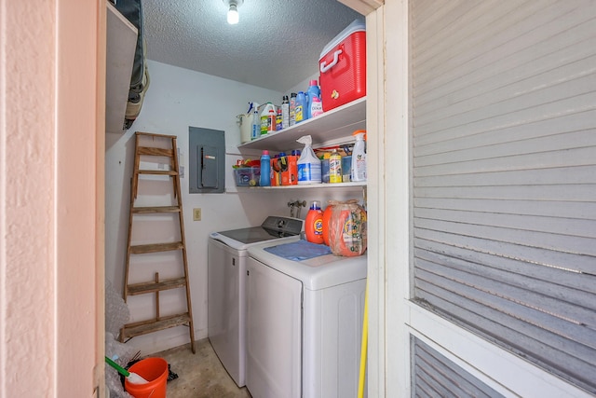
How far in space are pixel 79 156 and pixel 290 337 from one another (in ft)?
4.00

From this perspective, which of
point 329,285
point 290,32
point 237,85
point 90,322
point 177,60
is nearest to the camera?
point 90,322

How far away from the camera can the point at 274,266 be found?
136 centimetres

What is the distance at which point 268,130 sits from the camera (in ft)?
6.52

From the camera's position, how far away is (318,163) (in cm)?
162

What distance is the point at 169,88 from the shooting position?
2143mm

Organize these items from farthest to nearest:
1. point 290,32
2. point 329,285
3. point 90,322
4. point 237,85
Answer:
point 237,85 → point 290,32 → point 329,285 → point 90,322

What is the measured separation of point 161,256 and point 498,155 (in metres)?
2.43

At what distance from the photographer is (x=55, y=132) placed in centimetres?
35

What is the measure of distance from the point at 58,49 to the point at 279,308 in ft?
4.27

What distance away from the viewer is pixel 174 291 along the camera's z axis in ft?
7.13

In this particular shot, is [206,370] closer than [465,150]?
No

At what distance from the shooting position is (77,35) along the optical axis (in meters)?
0.36

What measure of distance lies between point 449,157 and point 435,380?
0.69 metres

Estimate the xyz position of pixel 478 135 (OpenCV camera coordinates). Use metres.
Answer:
(0.47, -0.16, 0.60)

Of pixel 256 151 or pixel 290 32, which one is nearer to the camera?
pixel 290 32

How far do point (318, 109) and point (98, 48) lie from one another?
4.09ft

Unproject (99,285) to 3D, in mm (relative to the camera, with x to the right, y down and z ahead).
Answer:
(-346, 151, 401)

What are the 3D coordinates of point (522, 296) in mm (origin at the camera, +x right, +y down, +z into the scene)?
(511, 222, 524)

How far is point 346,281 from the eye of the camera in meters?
1.25

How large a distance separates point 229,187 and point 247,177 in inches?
9.4

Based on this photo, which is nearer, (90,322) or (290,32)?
(90,322)

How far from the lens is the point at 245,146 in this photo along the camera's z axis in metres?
2.47
